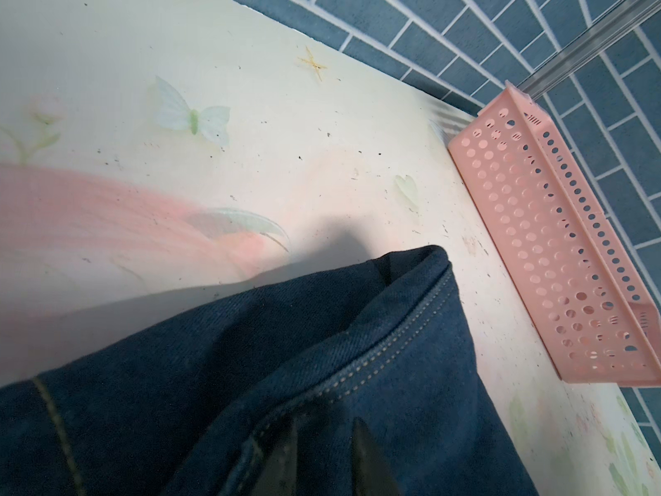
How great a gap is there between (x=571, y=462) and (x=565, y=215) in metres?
0.237

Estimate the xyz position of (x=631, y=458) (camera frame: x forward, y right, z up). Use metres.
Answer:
(0.383, 0.423, -0.275)

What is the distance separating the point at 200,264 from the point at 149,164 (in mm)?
53

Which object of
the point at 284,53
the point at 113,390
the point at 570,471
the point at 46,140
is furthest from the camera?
the point at 570,471

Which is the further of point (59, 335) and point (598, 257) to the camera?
point (598, 257)

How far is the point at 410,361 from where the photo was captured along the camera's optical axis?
118mm

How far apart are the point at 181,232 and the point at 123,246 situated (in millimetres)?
24

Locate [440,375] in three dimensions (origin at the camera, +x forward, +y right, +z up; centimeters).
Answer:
(13.1, 5.3, -5.8)

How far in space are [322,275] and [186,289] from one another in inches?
2.80

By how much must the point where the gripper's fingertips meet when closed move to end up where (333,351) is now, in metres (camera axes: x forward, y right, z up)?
(0.009, 0.005, 0.022)

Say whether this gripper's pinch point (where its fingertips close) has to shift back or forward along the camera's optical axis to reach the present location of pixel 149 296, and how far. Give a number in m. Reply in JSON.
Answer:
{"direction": "forward", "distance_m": 0.022}

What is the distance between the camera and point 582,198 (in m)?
0.479

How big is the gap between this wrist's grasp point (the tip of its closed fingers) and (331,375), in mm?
17

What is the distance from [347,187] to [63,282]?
17.6cm

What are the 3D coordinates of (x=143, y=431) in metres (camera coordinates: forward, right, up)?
(0.086, -0.062, -0.057)

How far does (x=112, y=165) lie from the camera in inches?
4.91

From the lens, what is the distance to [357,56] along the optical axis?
0.360m

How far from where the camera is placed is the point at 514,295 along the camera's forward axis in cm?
34.3

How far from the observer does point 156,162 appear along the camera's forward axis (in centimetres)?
13.7

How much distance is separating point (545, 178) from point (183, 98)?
352mm

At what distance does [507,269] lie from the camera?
358 millimetres

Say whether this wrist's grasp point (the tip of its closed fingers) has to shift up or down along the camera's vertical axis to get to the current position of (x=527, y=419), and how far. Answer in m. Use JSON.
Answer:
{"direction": "down", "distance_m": 0.092}

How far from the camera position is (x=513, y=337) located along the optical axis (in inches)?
11.77

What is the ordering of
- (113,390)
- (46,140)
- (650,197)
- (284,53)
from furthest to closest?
(650,197) > (284,53) > (46,140) > (113,390)

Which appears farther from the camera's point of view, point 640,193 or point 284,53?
point 640,193

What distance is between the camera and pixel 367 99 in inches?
11.79

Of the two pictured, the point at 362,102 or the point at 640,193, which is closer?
the point at 362,102
